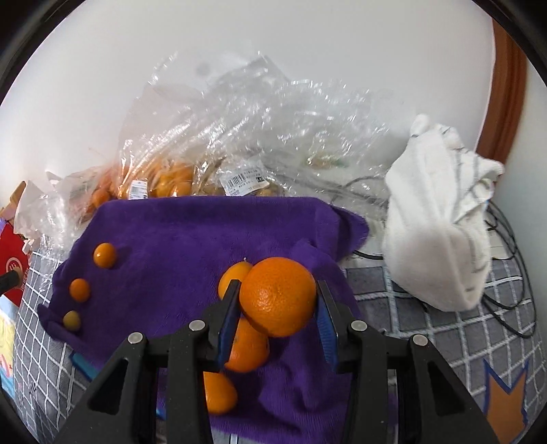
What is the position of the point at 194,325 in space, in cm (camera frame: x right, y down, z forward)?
(-3.4, 3.7, 7.5)

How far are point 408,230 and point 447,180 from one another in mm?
60

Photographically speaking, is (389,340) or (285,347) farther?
(285,347)

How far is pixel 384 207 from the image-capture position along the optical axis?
0.774ft

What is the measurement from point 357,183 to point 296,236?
11.9cm

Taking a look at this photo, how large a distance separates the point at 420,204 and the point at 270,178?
0.159 metres

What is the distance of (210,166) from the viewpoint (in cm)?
25.7

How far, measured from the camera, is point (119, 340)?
0.150 m

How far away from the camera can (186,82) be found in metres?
0.236

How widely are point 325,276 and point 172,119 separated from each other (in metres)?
0.304

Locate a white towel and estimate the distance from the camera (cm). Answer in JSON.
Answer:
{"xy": [441, 222], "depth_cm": 13.1}

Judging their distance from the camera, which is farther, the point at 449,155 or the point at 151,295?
the point at 151,295

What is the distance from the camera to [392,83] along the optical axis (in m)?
0.227

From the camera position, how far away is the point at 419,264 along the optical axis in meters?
0.143

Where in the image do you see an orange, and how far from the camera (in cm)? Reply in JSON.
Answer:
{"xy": [278, 296], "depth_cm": 9.4}

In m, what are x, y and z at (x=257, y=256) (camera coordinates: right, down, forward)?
(-0.019, 0.023, 0.205)

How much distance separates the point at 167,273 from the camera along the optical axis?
0.201 metres

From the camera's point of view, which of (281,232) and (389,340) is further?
(281,232)

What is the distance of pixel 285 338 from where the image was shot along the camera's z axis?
15.1 cm
